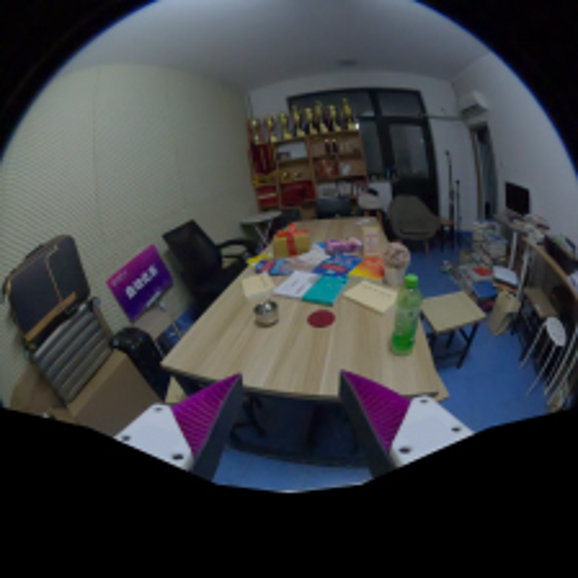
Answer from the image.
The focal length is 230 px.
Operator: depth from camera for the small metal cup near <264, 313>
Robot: 72 centimeters.
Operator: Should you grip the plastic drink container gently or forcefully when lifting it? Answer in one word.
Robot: Gently
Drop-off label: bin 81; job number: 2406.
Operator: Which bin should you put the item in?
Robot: Bin 81
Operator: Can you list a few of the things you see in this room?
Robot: Table, bottle, chairs, books, trophies
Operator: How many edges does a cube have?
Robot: A cube has twelve edges.
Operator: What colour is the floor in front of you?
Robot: The floor is blue.
